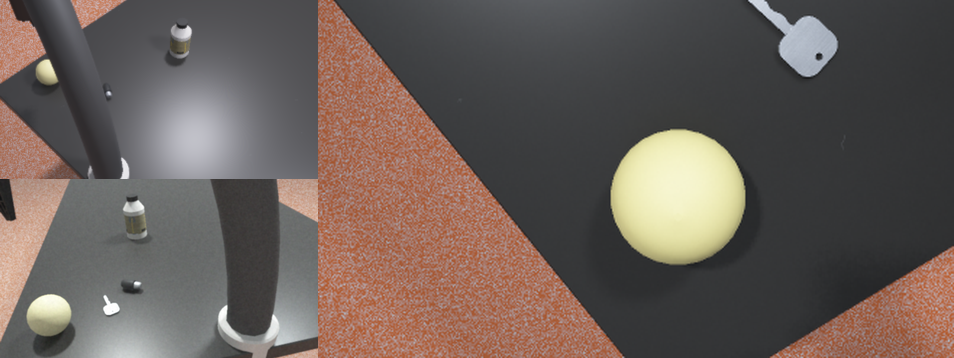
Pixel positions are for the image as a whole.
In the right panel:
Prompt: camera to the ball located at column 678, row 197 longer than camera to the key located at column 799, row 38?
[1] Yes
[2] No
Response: 2

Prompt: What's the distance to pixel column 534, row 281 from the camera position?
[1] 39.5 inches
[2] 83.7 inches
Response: 1

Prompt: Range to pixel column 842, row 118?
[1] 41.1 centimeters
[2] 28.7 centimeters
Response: 2

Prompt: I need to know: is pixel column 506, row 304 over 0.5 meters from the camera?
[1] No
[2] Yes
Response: 2

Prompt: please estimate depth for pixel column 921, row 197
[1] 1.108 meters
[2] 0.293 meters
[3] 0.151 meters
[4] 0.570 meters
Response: 2

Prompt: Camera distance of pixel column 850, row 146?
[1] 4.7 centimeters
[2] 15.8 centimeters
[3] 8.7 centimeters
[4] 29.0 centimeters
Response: 4

